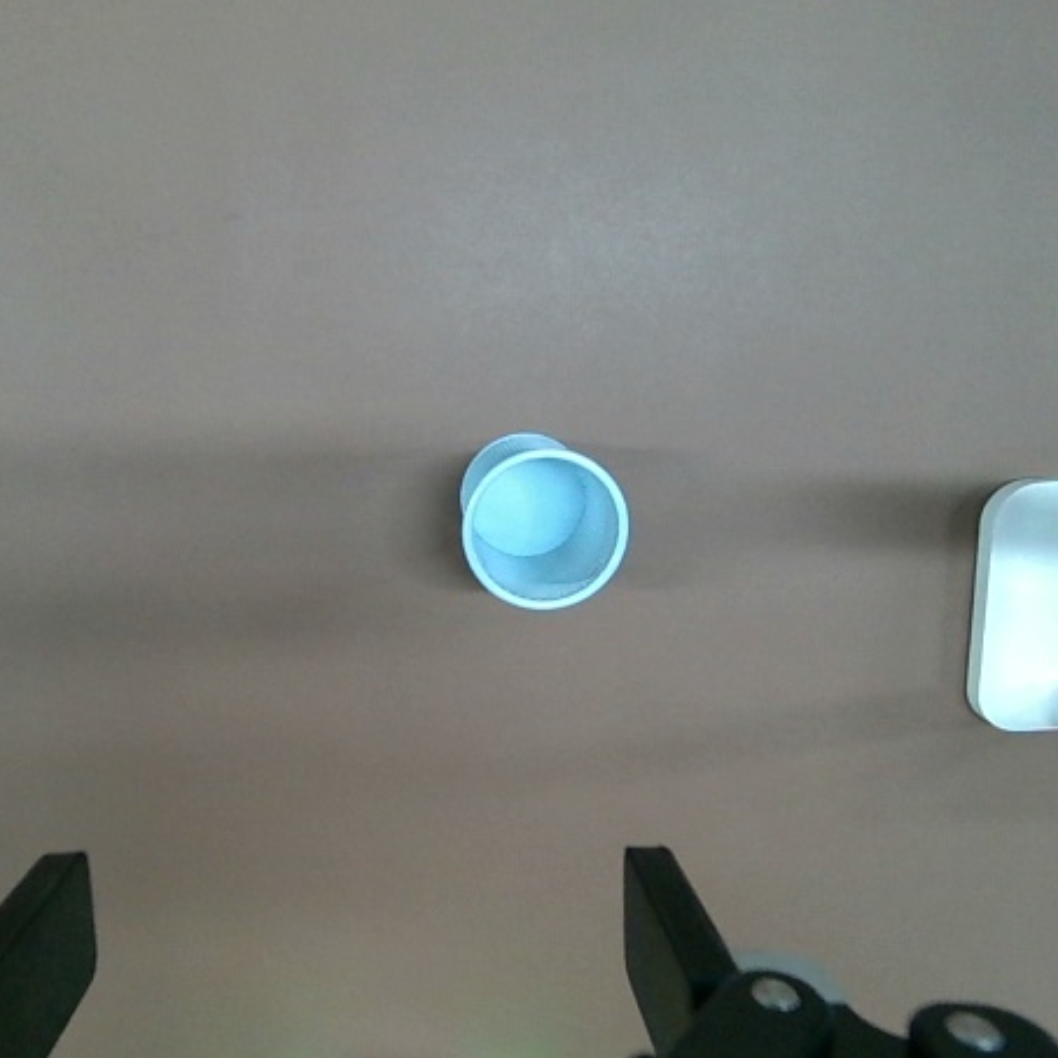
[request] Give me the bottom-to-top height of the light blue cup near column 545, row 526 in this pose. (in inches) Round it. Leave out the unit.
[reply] 4
